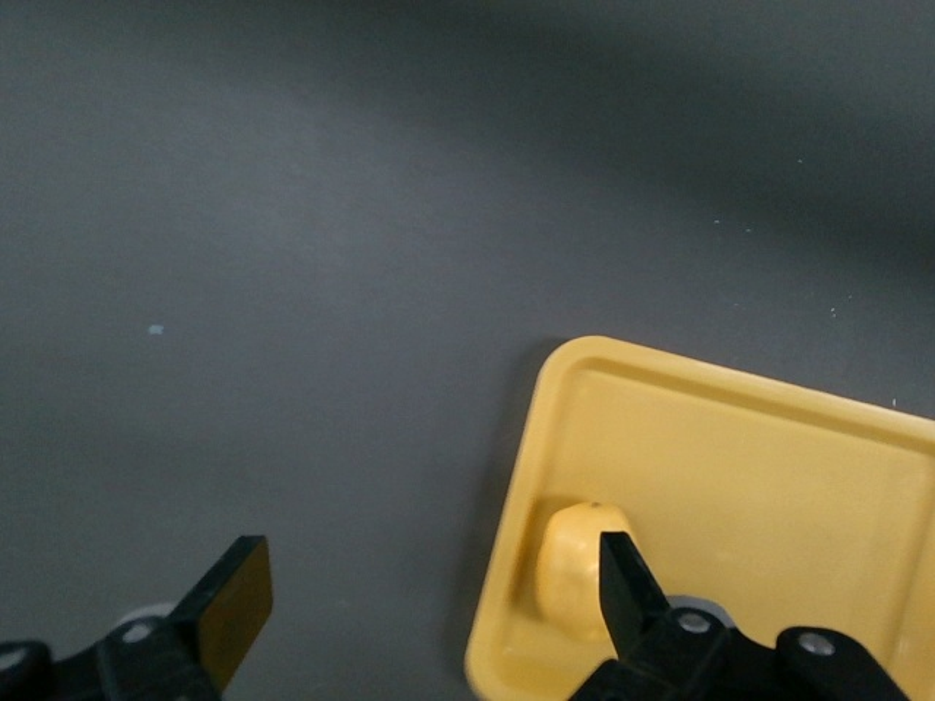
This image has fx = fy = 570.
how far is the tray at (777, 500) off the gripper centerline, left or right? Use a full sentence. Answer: Taken left-right from the claw, the tray is located 22.9 cm right.
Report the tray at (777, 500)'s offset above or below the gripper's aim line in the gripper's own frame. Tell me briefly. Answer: Go 6.1 cm down.
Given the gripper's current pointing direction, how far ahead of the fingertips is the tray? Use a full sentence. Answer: The axial distance from the jaws to the tray is 23.4 cm.
